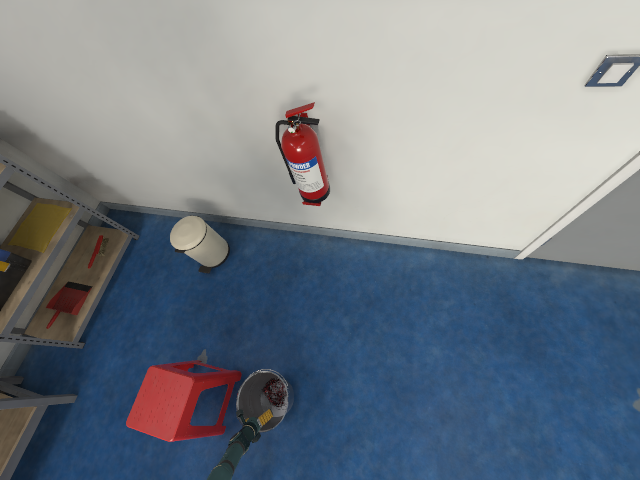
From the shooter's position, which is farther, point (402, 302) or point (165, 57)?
point (402, 302)

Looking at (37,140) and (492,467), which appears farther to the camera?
(37,140)

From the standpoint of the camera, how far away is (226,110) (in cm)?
118.0

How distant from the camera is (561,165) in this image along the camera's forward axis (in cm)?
106.9

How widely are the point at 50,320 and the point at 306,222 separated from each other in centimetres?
192.1

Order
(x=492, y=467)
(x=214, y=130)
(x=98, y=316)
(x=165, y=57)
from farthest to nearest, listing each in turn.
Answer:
(x=98, y=316) → (x=492, y=467) → (x=214, y=130) → (x=165, y=57)

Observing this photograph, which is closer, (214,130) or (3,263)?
(214,130)

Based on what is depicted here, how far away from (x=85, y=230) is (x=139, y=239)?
463 millimetres

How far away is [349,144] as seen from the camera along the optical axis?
47.51 inches

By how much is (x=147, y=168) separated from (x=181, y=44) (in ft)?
3.44

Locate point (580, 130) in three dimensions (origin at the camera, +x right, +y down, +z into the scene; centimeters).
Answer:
(84.5, -35.5, 92.4)

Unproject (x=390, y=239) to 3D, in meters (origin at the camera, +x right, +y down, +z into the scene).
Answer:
(0.475, -0.003, 1.921)

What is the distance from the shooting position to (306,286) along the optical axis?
6.391 ft

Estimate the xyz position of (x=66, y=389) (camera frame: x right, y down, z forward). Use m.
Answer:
(-1.718, 1.013, 1.932)

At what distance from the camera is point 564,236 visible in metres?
1.49

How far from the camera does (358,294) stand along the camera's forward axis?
1864mm

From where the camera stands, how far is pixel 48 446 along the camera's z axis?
1795mm

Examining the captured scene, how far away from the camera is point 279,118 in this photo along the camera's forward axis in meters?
1.16

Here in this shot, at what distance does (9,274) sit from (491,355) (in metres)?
2.81

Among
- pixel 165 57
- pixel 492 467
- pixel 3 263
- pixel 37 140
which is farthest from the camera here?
pixel 37 140

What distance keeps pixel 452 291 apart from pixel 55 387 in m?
2.73

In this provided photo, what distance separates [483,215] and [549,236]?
1.228 ft

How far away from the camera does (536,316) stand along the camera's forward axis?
5.369 ft
